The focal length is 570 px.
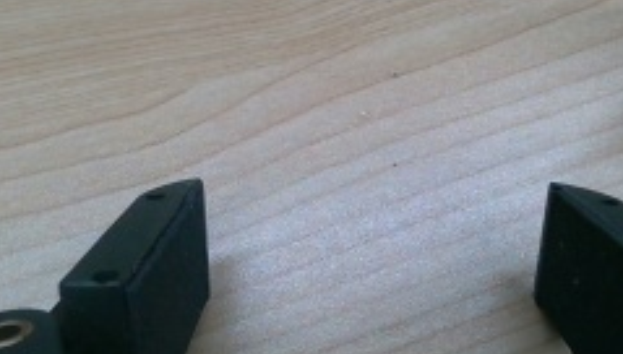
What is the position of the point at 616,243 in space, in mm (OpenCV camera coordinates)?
(40, 9, 73)

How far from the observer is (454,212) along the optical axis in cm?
11.5

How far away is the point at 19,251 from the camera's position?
4.38 inches

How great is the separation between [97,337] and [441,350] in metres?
0.062

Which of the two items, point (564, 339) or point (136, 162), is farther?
point (136, 162)

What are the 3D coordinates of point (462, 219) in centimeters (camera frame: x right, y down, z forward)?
(3.1, 0.9, 11.5)

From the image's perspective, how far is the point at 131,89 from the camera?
0.430ft

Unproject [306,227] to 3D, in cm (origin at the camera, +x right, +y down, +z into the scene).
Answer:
(-0.1, 1.0, 11.4)

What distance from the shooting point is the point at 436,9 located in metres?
0.144

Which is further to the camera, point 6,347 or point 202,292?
point 202,292

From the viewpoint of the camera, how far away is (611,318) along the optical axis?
0.074m

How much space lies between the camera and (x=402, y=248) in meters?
0.111

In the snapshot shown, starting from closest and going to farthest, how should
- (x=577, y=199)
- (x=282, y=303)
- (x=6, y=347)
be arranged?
1. (x=6, y=347)
2. (x=577, y=199)
3. (x=282, y=303)

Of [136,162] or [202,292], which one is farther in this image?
[136,162]

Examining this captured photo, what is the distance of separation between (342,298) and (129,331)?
50 mm

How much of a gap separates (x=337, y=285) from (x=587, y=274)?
0.045 m

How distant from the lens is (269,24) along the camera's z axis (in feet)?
0.464

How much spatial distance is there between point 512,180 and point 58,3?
0.388 feet

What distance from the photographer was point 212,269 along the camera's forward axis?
0.361ft

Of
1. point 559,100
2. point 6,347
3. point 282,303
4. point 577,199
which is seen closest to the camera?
point 6,347

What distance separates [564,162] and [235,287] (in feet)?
0.244

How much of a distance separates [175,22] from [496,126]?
81 millimetres

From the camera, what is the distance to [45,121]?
0.416 ft
